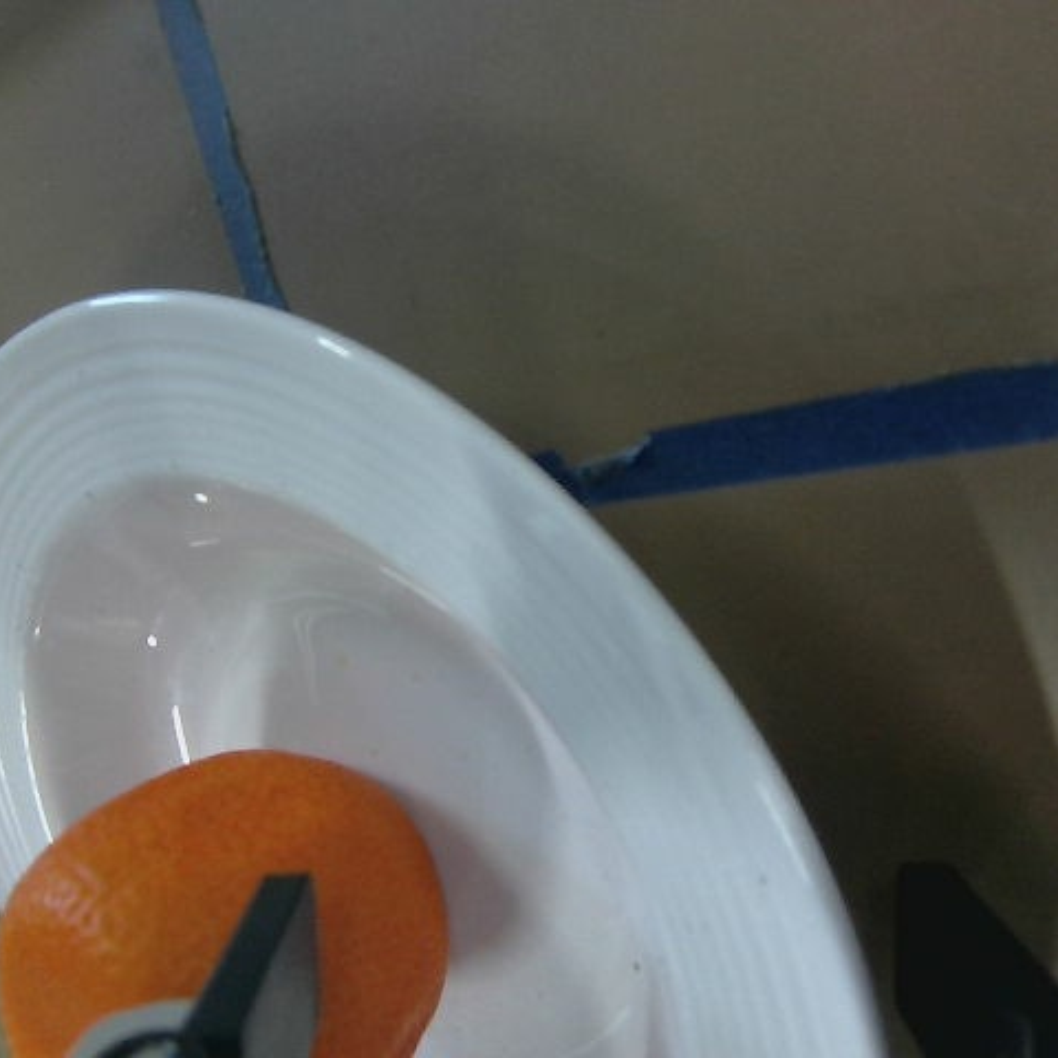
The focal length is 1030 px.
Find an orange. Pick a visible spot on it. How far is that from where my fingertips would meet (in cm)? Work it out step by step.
Where the fingertips would meet: at (600, 898), depth ≈ 16.0 cm
Orange: at (120, 920), depth ≈ 15.7 cm
Ahead = object depth - fingertip depth = 15.7 - 16.0 = -0.3 cm
Right of the fingertips ≈ -7.4 cm
Down from the fingertips ≈ 0.3 cm
Straight-line distance = √(ahead² + right² + down²) = √((-0.3)² + (-7.4)² + 0.3²) = 7.4 cm
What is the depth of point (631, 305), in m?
0.152
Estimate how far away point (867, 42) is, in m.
0.125
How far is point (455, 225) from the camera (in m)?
0.166
